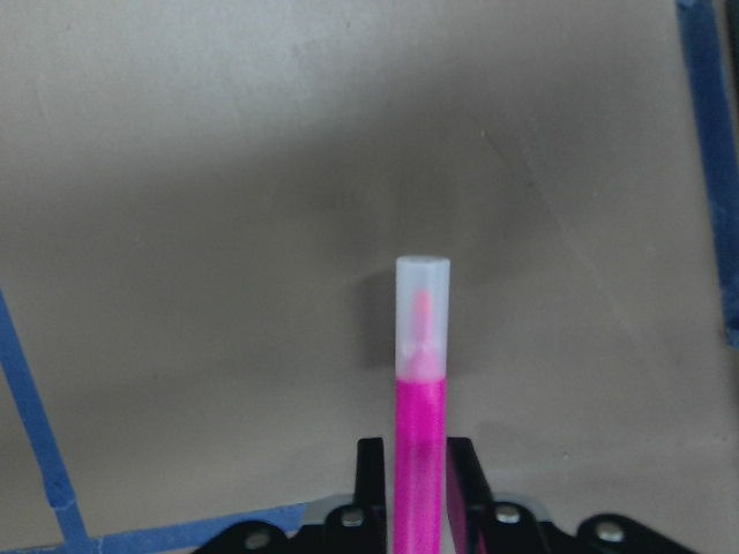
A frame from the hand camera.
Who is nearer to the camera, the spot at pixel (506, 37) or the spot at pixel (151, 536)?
spot at pixel (506, 37)
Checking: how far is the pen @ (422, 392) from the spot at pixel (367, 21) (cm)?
11.1
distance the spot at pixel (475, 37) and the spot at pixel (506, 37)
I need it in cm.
0.9
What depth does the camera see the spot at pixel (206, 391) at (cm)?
18.1
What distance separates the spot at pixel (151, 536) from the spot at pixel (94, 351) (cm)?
7.1
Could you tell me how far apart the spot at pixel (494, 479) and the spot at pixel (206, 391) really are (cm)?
10.1
